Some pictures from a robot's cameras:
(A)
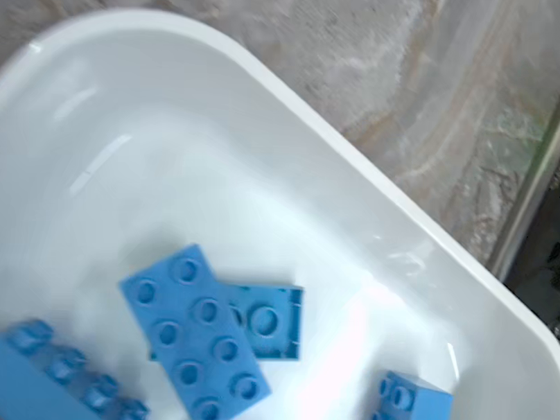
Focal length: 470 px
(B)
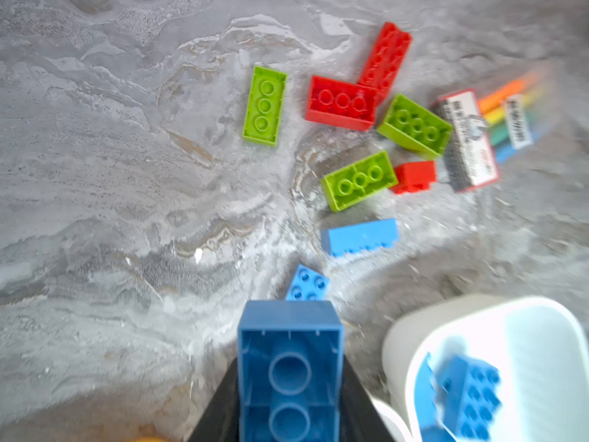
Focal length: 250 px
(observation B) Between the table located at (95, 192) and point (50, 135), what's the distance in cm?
6.1 centimeters
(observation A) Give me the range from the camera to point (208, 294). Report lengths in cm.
18.1 centimeters
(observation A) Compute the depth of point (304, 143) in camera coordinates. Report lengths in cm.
17.8 centimeters
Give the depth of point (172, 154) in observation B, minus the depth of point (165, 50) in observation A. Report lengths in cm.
6.1 centimeters
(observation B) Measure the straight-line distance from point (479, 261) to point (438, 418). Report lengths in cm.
15.8 centimeters
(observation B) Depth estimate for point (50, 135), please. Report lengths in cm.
21.7 centimeters
